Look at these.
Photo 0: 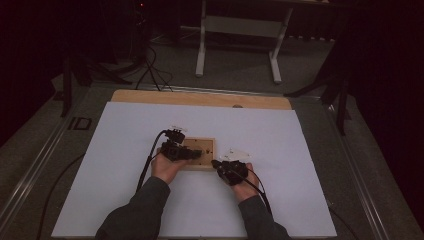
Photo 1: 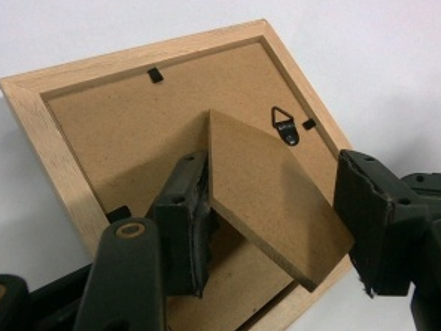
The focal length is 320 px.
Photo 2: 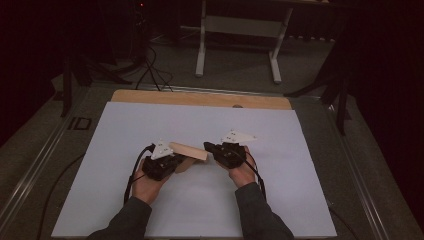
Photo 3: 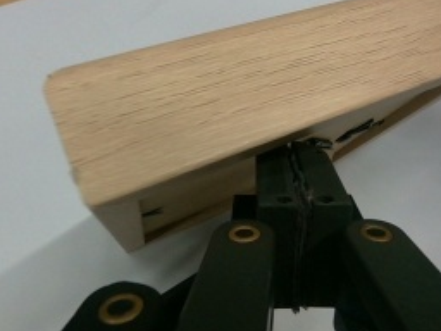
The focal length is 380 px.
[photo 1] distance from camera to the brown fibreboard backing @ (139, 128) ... 123 mm.
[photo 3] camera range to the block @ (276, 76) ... 80 mm.
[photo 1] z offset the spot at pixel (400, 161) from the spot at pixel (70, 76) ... 88 mm.
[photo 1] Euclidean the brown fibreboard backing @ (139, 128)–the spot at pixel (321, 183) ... 80 mm.
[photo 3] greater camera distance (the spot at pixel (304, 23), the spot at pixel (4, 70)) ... The spot at pixel (4, 70).
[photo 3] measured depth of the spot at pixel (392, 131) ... 225 mm.
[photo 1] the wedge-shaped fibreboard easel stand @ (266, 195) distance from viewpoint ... 84 mm.
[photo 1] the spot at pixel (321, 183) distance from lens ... 141 mm.
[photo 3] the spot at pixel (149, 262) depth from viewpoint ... 176 mm.
